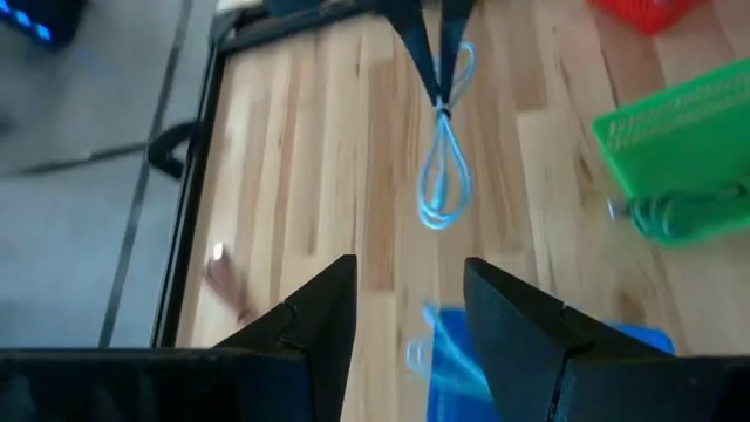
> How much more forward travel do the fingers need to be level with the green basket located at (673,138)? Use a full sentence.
Along where the gripper points, the separation between its tips and the green basket located at (673,138) is 0.237 m.
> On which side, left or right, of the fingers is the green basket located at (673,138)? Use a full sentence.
From the hand's current position, the green basket located at (673,138) is to the right.
